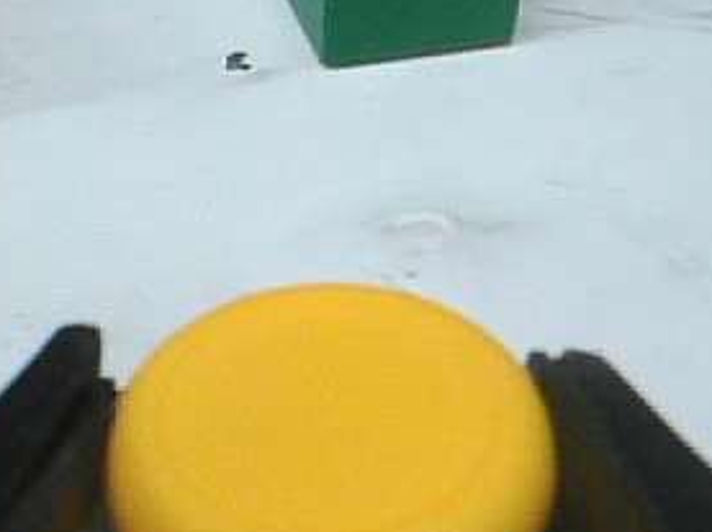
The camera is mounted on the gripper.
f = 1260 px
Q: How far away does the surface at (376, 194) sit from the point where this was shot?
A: roughly 0.258 m
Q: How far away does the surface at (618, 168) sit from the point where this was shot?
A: roughly 0.269 m
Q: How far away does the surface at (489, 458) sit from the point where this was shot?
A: roughly 0.101 m
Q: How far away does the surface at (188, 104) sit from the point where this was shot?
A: roughly 0.275 m
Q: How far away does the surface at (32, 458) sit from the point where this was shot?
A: roughly 0.094 m
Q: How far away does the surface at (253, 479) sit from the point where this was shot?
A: roughly 0.097 m
